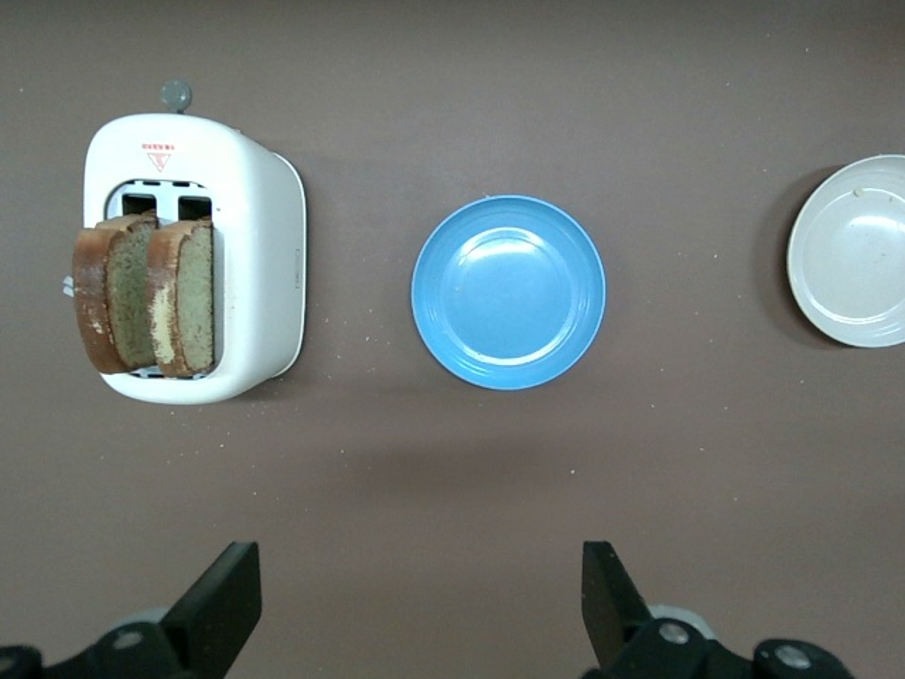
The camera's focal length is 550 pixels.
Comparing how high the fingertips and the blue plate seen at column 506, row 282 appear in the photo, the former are lower.
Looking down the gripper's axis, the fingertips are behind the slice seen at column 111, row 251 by 19 centimeters.
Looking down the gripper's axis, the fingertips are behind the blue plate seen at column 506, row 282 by 42 centimeters.
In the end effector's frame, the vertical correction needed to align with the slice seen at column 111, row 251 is 11 centimeters up.
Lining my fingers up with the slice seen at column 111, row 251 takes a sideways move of 21 centimeters left.
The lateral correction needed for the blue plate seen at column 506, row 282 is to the right.
